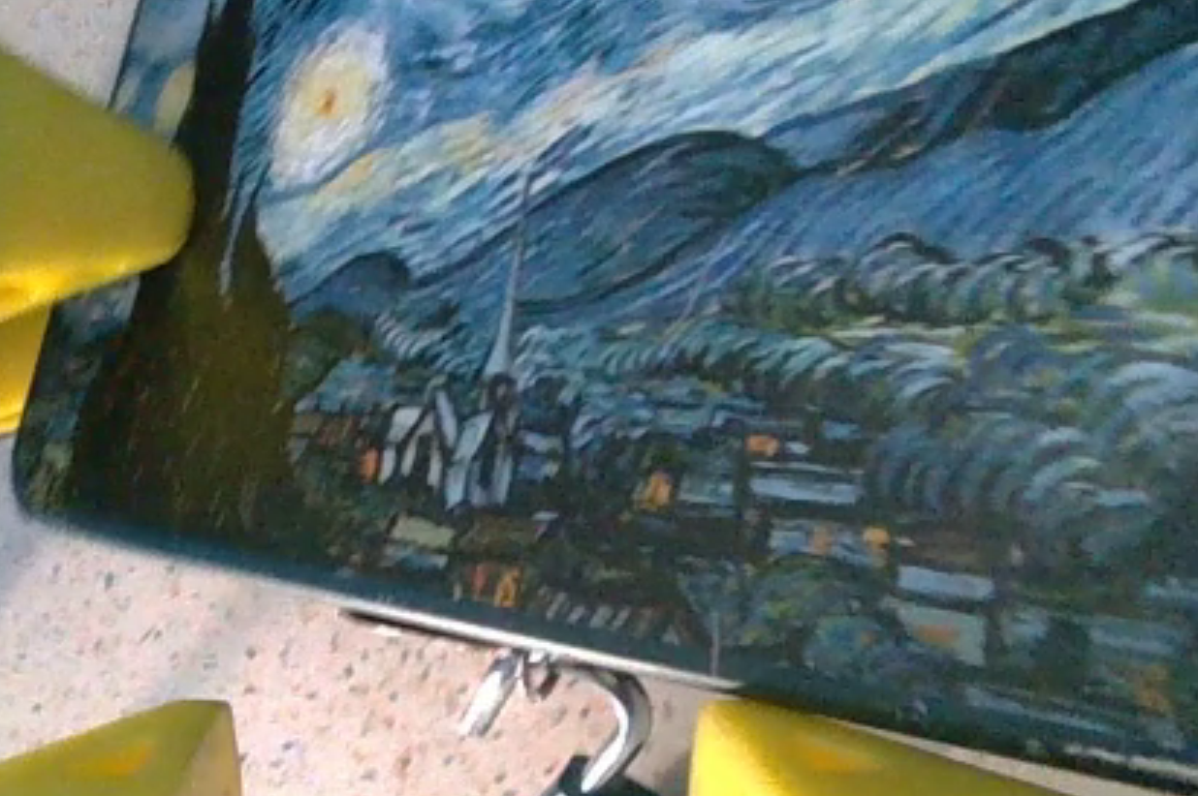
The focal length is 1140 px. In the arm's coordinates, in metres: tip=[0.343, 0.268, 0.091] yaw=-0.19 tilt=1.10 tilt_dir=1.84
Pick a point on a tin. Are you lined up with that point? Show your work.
Tin: pixel (821, 120)
Where the gripper would land if lowered straight down: (513, 762)
Error right in the image ~ 0.038 m
Error up in the image ~ 0.048 m
Image right, in the arm's axes = (cos(yaw), sin(yaw)) = (cos(-0.19), sin(-0.19)) = (0.982, -0.189)
Image up, in the arm's axes = (-sin(yaw), cos(yaw)) = (0.189, 0.982)
Move = error right * image right + error up * image up = 0.038 * (0.982, -0.189) + 0.048 * (0.189, 0.982) = (0.046, 0.040) m
Target = tip + move = (0.343, 0.268) + (0.046, 0.040) = (0.389, 0.308) m
Length of the move = sqrt(0.046**2 + 0.040**2) = 0.061 m
Lined up (within 0.02 m)? 0.061 >= 0.02, so no
